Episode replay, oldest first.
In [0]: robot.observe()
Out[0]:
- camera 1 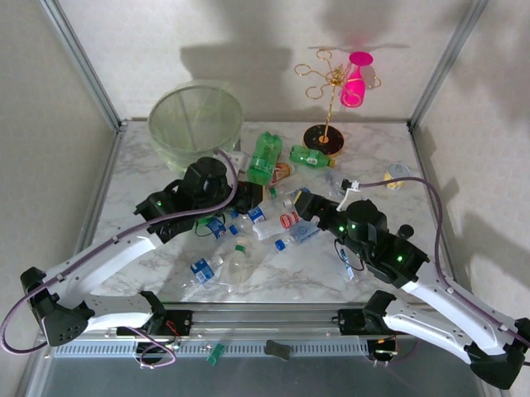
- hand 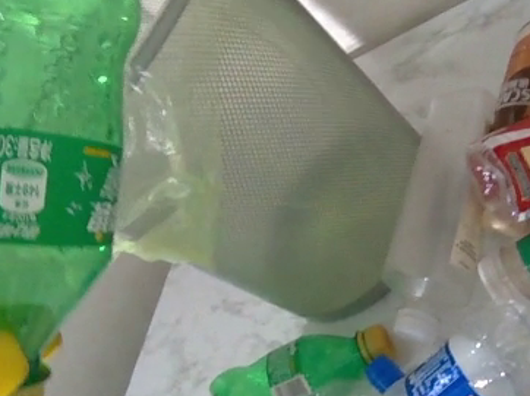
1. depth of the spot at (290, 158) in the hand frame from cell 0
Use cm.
38.8 cm
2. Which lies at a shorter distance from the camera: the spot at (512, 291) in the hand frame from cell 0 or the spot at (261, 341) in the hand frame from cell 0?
the spot at (512, 291) in the hand frame from cell 0
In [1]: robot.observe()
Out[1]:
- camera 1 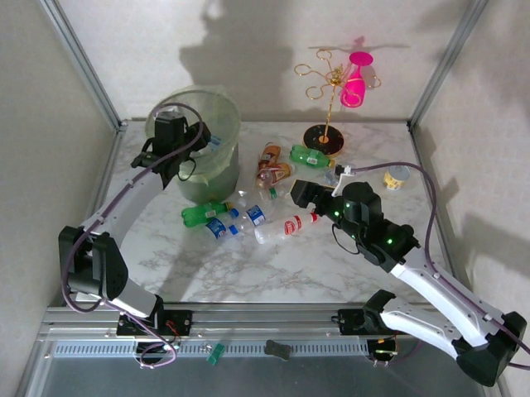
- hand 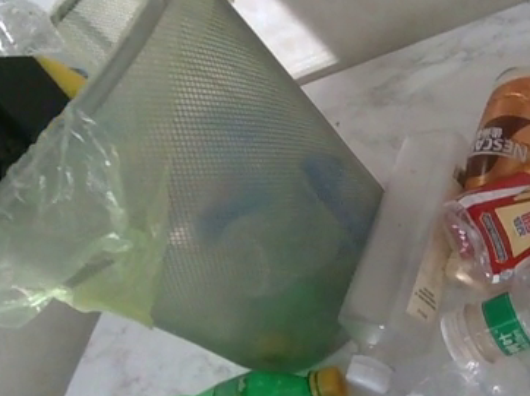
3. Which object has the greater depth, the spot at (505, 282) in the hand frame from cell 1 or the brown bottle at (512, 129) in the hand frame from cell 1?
the brown bottle at (512, 129) in the hand frame from cell 1
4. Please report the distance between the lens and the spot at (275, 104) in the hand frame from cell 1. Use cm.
38.0 cm
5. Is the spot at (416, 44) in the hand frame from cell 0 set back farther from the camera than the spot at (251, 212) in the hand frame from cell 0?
yes
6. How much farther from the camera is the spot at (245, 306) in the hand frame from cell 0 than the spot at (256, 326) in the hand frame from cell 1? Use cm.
22.4 cm
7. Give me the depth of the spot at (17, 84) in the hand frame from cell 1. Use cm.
34.7 cm
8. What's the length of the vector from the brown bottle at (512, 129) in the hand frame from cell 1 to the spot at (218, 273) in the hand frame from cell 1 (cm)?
22.9 cm
